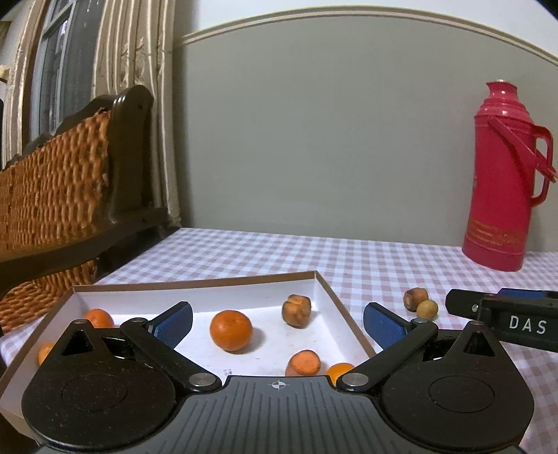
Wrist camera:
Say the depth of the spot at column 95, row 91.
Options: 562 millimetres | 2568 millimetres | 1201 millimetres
562 millimetres
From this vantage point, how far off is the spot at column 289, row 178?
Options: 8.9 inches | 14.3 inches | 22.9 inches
22.9 inches
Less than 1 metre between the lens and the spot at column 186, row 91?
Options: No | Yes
Yes
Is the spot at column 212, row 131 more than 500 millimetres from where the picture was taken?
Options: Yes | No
Yes
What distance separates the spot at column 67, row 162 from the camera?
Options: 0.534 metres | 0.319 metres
0.534 metres
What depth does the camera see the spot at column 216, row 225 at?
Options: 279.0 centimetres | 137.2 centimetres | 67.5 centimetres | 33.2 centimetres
67.5 centimetres
